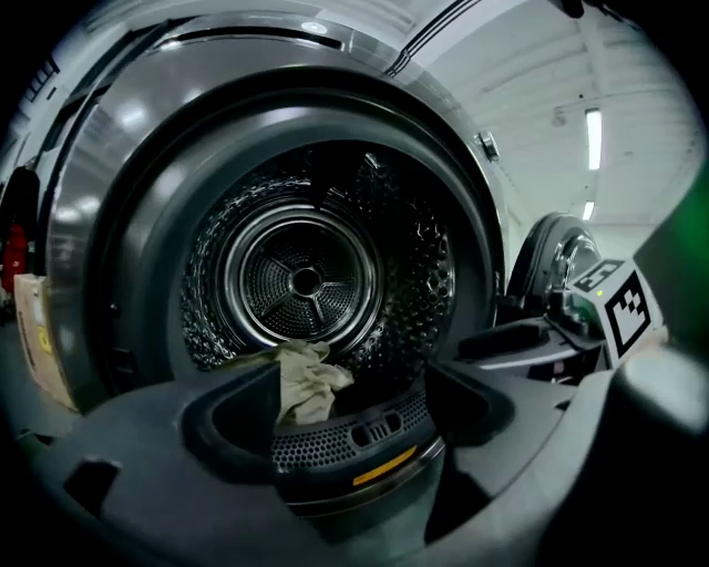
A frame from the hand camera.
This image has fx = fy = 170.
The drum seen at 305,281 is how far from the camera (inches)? 21.6
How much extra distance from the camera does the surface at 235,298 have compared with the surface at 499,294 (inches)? 8.1
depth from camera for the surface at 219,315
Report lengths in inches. 15.6
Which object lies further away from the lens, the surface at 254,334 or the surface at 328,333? surface at 328,333
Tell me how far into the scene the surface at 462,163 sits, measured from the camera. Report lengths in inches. 6.4
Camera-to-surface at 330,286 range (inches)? 23.3
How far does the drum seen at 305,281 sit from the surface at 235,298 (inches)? 9.0
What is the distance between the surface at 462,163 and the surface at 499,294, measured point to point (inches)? 8.5
